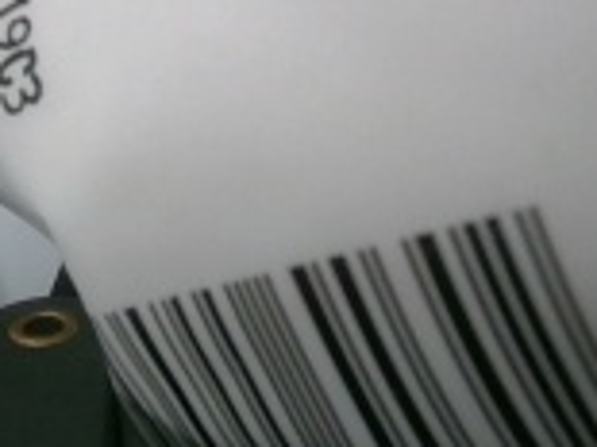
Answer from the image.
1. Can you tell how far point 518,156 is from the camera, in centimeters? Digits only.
5.6
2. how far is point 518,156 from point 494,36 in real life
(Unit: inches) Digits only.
0.3
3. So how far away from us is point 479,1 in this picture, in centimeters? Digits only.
5.5
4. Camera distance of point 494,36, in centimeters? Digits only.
5.5
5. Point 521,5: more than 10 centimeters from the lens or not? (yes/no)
no
